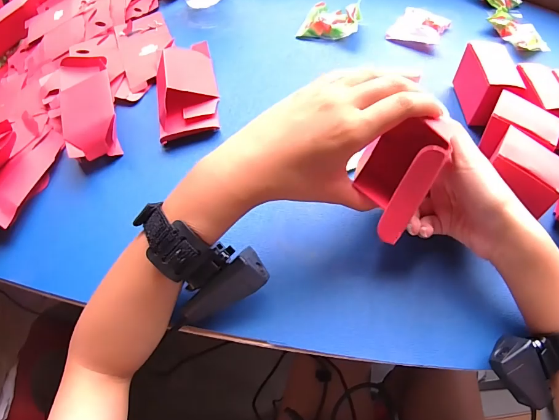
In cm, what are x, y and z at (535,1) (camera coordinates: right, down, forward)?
(42.9, -38.8, 48.4)

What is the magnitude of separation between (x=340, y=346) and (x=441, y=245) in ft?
0.414

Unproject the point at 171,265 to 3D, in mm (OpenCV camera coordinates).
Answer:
(-72, 35, 245)

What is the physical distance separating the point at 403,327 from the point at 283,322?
0.323 ft

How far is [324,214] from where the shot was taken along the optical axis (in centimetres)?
33.9

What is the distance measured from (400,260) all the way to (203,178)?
17.9cm

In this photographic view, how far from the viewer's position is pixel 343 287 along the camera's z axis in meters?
0.306

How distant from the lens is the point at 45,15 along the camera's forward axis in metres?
0.500

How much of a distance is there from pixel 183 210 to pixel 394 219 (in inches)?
5.27

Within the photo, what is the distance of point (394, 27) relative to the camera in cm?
43.4

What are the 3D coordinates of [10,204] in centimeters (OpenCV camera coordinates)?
(-31.2, -1.6, 35.7)

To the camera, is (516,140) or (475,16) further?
(475,16)

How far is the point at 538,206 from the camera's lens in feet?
0.851

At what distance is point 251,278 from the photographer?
0.272 metres

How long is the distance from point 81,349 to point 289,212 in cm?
22.0

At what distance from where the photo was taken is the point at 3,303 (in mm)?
651

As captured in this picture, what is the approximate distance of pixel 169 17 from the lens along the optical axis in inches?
20.24

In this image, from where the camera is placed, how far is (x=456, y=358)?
0.270 metres

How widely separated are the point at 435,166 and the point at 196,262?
165mm
